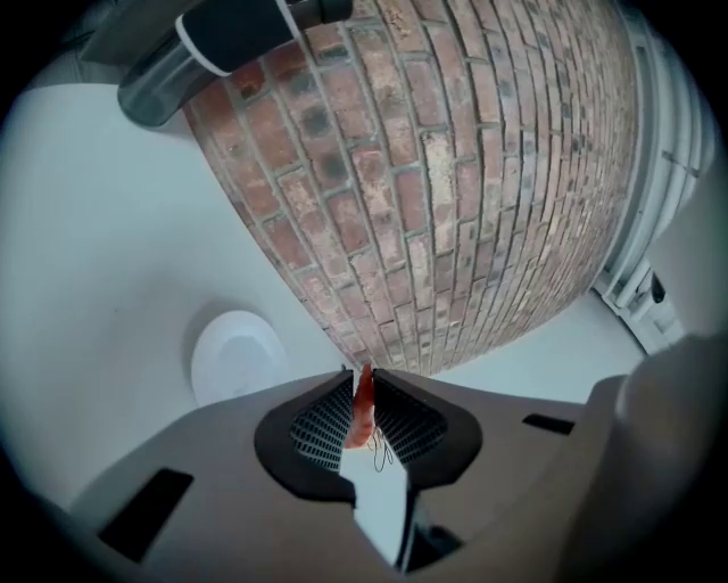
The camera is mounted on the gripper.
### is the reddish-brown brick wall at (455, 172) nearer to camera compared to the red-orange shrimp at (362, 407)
no

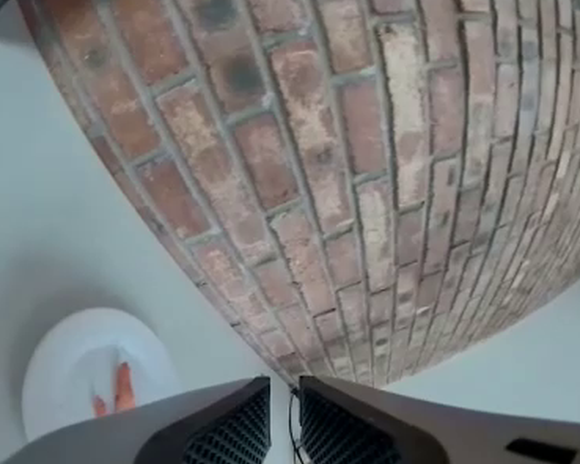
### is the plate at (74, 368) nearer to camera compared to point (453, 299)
yes

